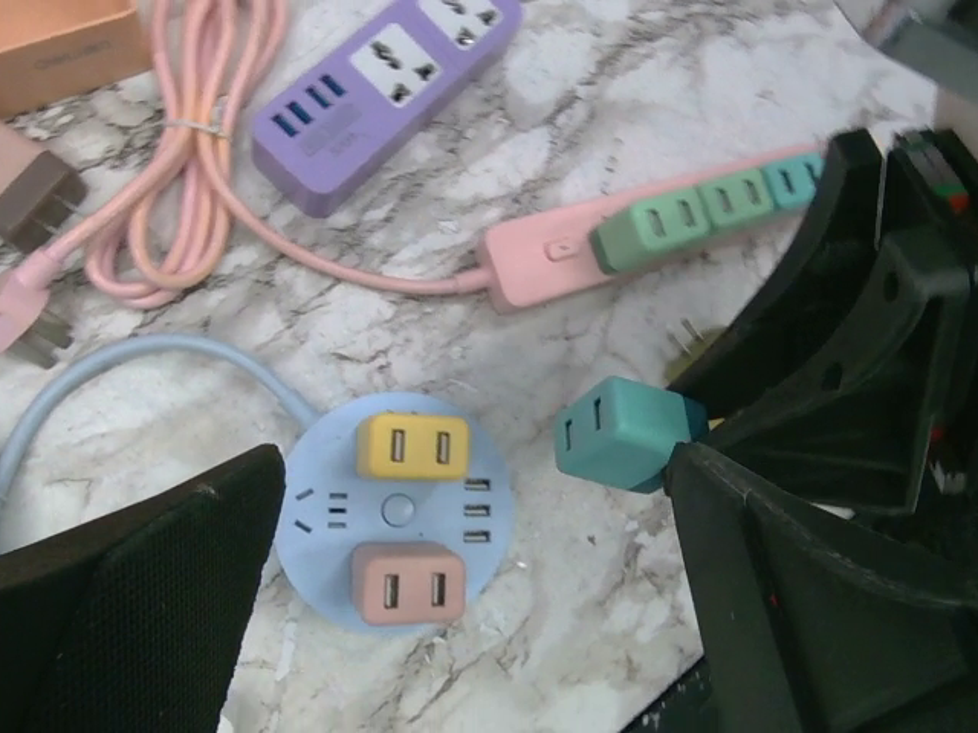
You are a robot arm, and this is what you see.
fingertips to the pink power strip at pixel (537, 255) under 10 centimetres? nope
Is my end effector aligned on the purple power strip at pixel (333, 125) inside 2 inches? nope
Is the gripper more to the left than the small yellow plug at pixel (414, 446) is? nope
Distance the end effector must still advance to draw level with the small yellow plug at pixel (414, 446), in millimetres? 63 millimetres
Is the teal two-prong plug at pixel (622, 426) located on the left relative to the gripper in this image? nope
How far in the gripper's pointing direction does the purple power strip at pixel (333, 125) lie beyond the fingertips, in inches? 8 inches
